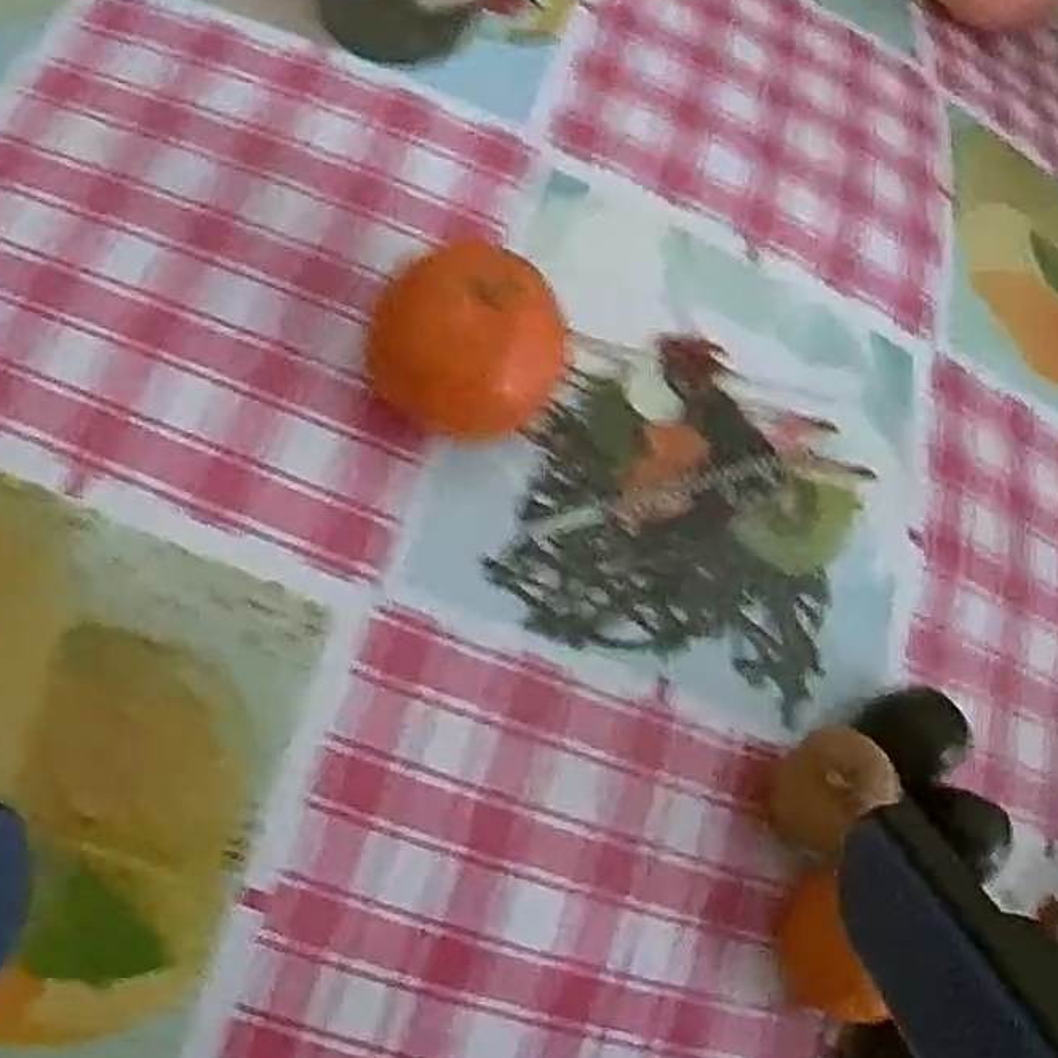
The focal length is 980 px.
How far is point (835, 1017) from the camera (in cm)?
17.8
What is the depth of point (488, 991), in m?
0.165
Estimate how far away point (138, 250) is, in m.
0.197
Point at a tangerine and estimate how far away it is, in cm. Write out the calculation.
Pixel: (470, 349)
Opposite edges: (386, 284), (551, 394)
Apparent size = sqrt((551 - 386)^2 + (394 - 284)^2) = 198 px
True size: about 3.7 cm
Depth = focal length * true size / apparent size = 980 * 3.7 / 198 = 18.3 cm
